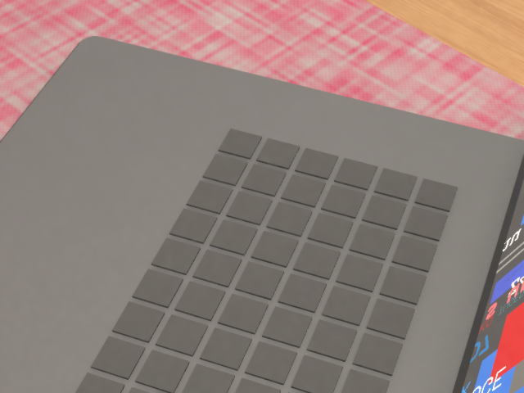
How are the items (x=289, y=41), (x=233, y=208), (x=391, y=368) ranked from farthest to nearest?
(x=289, y=41)
(x=233, y=208)
(x=391, y=368)

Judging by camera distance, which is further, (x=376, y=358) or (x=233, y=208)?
(x=233, y=208)

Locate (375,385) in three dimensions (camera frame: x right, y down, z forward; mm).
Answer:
(44, 73, 429)

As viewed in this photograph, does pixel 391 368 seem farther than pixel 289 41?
No

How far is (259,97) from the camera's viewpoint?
1.807 feet

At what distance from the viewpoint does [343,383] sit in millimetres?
431

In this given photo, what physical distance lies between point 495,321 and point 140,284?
0.477 ft

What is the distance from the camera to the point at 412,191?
50.5 centimetres

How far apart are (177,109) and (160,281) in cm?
11.1

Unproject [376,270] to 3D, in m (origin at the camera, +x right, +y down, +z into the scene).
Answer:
(0.048, 0.031, 0.470)

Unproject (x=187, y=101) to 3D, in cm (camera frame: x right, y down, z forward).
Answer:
(-3.7, -4.6, 54.7)

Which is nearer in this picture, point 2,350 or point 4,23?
point 2,350

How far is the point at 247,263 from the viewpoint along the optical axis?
472 millimetres

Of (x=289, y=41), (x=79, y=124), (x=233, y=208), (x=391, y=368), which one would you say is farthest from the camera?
(x=289, y=41)

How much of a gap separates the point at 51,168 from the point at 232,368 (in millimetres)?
141

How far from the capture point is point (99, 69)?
56.4 centimetres

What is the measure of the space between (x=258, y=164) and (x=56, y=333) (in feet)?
0.416

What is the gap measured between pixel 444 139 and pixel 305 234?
0.302ft

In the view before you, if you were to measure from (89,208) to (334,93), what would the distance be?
0.139 metres

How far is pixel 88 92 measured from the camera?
1.809 ft

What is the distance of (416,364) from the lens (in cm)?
43.8

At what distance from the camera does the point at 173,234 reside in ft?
1.588

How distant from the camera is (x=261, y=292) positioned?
46.1 cm
